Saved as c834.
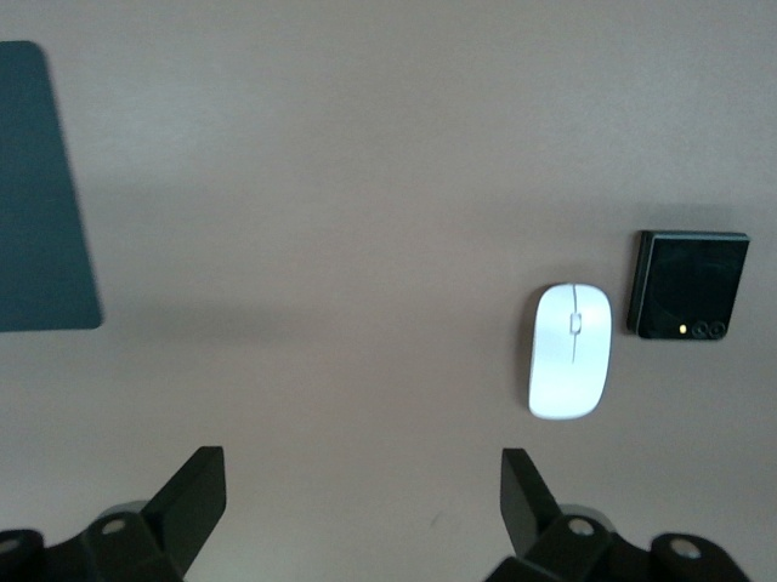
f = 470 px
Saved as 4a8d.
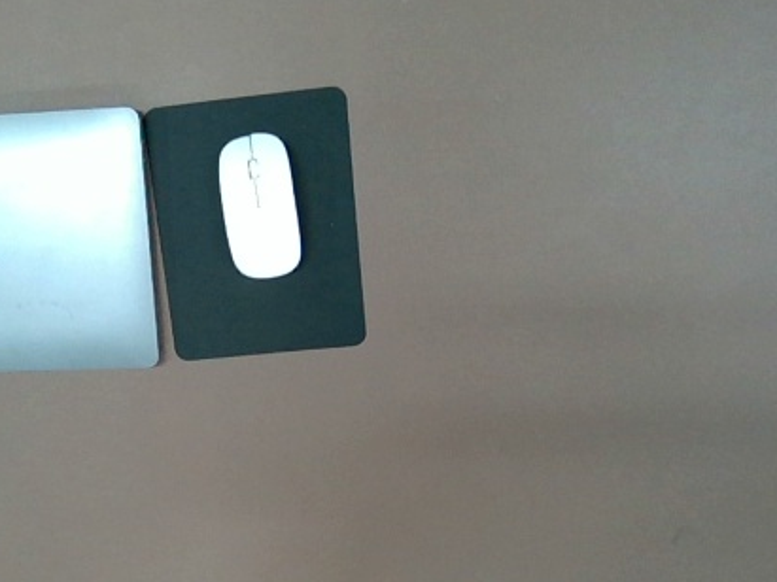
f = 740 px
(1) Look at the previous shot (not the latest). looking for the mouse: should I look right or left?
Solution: right
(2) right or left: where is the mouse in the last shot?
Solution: left
